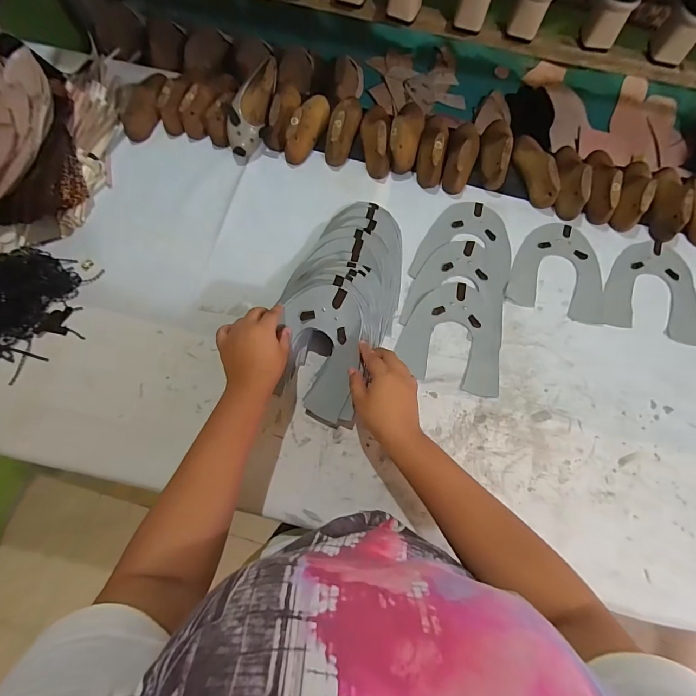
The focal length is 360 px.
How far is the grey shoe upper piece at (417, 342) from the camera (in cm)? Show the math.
Opposite edges: (461, 281), (461, 389)
Actual size: about 16.3 cm
Size in pixels = 389 - 281 = 108 px
Distance from the camera = focal length * actual size / size in pixels = 360 * 16.3 / 108 = 54.3 cm
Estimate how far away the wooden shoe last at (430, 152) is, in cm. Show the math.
Opposite edges: (438, 116), (425, 189)
Actual size: about 12.3 cm
Size in pixels = sqrt((438 - 425)^2 + (189 - 116)^2) = 74 px
Distance from the camera = focal length * actual size / size in pixels = 360 * 12.3 / 74 = 59.8 cm
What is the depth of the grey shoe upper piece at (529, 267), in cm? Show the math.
Opposite edges: (571, 225), (571, 320)
Actual size: about 15.1 cm
Size in pixels = 320 - 225 = 95 px
Distance from the camera = focal length * actual size / size in pixels = 360 * 15.1 / 95 = 57.2 cm
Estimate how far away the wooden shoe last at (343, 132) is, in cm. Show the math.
Opposite edges: (352, 97), (330, 166)
Actual size: about 12.2 cm
Size in pixels = sqrt((352 - 330)^2 + (166 - 97)^2) = 72 px
Distance from the camera = focal length * actual size / size in pixels = 360 * 12.2 / 72 = 61.0 cm
